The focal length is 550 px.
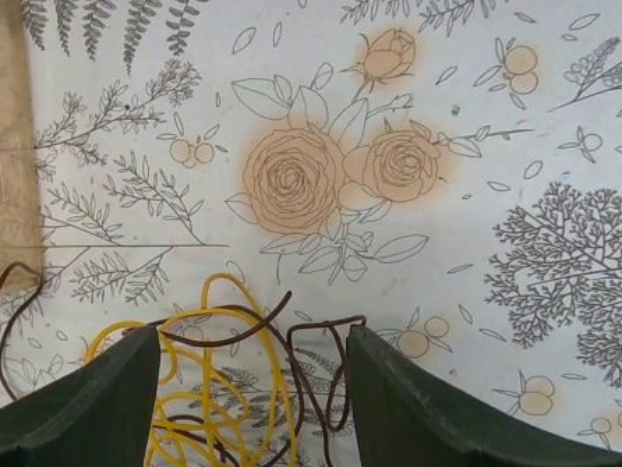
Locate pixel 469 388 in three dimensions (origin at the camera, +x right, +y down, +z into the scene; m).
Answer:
(0.058, 0.058, 0.206)

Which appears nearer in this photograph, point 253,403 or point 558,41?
point 558,41

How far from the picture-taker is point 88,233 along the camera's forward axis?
23.2 centimetres

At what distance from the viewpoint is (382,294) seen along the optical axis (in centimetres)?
21.0

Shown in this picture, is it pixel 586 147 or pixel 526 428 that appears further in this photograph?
pixel 586 147

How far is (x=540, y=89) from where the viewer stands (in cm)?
19.8

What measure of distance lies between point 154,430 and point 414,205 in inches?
5.71

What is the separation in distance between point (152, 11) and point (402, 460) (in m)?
0.198

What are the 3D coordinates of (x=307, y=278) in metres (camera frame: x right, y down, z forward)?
(-0.002, 0.018, 0.215)

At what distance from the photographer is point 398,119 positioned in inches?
8.13

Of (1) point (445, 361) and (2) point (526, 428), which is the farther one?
(1) point (445, 361)

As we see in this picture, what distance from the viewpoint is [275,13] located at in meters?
0.213

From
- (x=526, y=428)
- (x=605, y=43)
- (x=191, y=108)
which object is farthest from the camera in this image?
(x=191, y=108)

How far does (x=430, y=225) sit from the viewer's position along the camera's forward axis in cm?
20.6

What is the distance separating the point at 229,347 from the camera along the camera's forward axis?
0.731 feet

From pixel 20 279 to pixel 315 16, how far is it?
163 millimetres

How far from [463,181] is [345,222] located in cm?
4.5

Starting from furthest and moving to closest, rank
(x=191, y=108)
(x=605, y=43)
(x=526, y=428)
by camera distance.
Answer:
(x=191, y=108) > (x=605, y=43) > (x=526, y=428)

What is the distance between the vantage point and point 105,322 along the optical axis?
23.3 centimetres

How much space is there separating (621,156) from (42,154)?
0.740 feet

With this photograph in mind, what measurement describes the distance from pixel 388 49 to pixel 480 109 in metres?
0.039

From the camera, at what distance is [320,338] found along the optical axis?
216mm

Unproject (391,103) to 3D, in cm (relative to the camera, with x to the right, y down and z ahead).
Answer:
(2.9, -4.7, 20.7)
